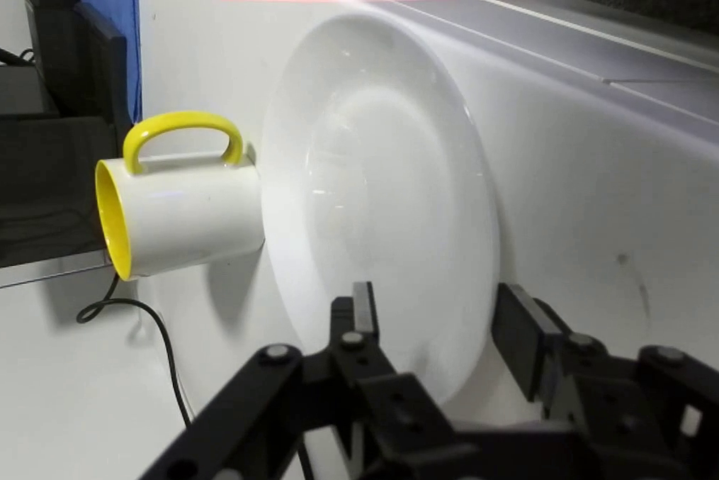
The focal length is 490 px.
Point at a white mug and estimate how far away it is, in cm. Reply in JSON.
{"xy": [194, 213], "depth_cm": 31.0}
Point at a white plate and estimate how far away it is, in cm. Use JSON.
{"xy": [395, 191], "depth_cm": 23.1}
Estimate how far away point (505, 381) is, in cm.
20.0
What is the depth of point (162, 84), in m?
0.487
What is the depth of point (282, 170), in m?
0.289
